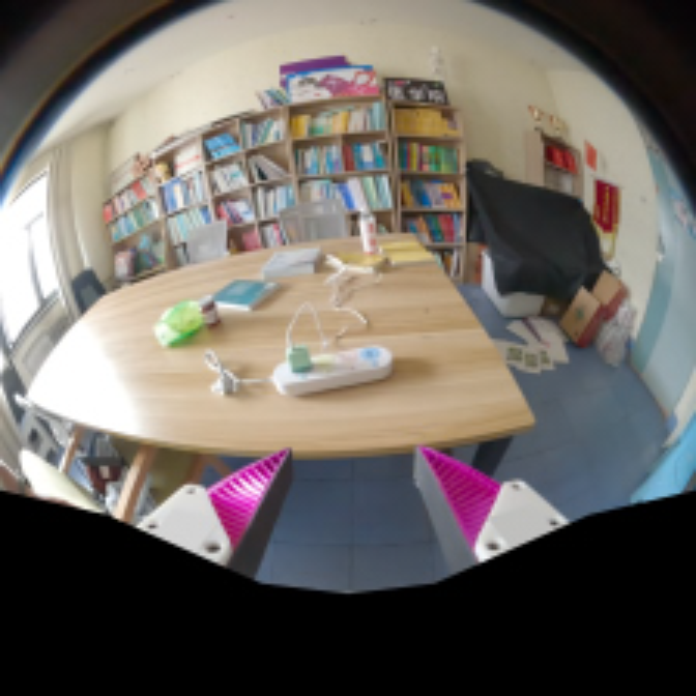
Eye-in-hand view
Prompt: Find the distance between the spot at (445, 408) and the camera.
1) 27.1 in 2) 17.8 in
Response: 2

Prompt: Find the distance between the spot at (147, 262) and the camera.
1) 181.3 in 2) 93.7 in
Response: 2

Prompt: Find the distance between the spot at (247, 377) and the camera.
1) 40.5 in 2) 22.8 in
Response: 2

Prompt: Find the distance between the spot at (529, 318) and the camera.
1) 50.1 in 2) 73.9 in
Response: 2

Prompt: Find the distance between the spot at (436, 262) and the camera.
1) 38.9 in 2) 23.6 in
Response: 1

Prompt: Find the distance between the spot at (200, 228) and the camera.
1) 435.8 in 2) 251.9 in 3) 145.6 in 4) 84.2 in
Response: 4

